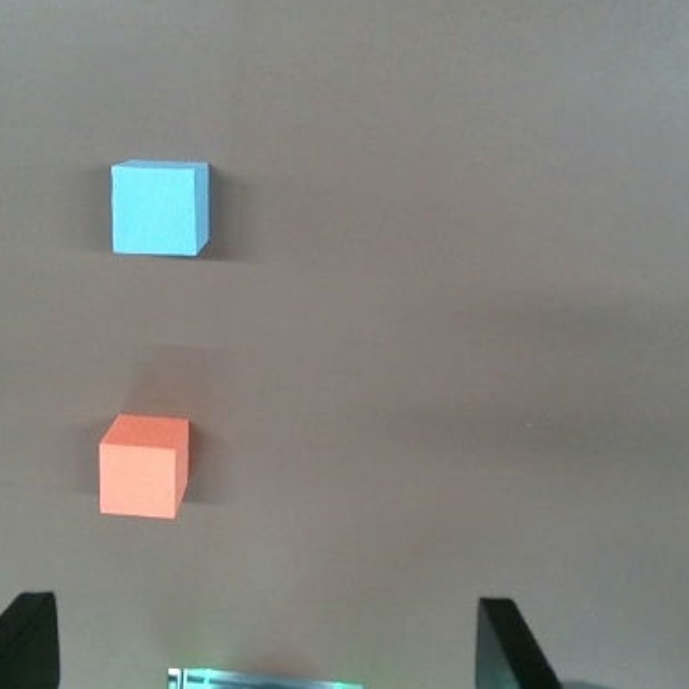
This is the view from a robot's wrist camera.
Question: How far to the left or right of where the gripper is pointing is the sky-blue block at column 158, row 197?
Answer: 3.9 inches left

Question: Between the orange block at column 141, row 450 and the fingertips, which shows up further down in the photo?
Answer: the fingertips

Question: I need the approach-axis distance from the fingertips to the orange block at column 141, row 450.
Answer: approximately 15.7 inches

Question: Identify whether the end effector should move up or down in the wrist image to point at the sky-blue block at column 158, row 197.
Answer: up

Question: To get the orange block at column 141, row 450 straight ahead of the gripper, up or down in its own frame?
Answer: down

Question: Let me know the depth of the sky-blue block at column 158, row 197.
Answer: approximately 19.3 inches

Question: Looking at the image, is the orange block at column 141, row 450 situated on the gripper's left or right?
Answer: left

